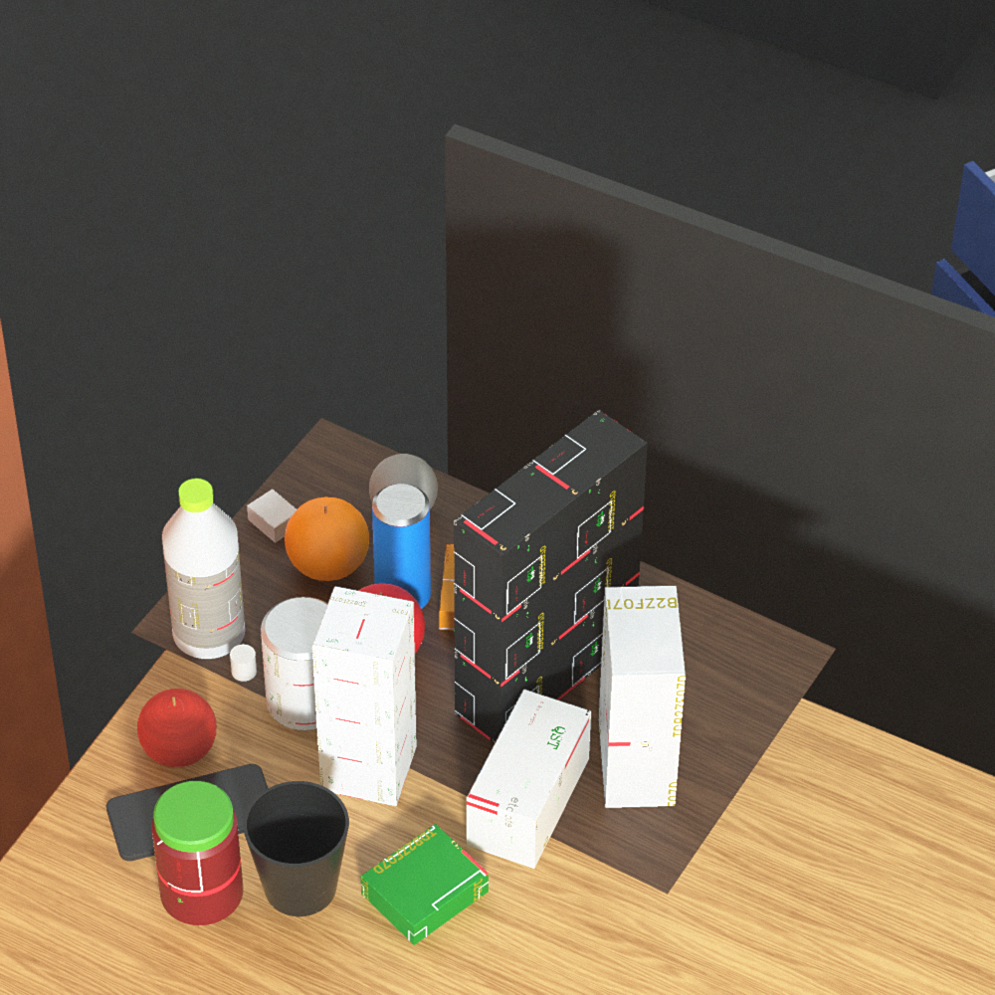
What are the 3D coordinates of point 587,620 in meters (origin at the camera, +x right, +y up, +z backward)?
(0.082, -0.112, -2.866)

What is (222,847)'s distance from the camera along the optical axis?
267.0 centimetres

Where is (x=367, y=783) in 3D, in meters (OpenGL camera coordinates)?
(-0.116, -0.256, -2.814)

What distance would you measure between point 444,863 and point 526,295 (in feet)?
2.401

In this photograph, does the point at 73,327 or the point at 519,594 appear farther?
the point at 73,327

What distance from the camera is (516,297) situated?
3.261 m

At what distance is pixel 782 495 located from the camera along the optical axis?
10.719 ft

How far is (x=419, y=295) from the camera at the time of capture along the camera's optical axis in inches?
171.16

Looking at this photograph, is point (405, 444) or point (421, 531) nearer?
point (421, 531)

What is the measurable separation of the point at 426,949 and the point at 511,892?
0.096 m

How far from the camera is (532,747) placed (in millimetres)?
2786

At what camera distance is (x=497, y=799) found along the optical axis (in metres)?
2.747

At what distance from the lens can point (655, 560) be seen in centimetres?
344.3

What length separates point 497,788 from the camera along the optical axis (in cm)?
275.5

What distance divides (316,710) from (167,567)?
8.82 inches

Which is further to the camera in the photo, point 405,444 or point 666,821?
point 405,444

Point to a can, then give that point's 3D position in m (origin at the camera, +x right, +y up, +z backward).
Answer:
(292, 661), at (-0.184, -0.146, -2.809)

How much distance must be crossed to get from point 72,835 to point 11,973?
152 mm
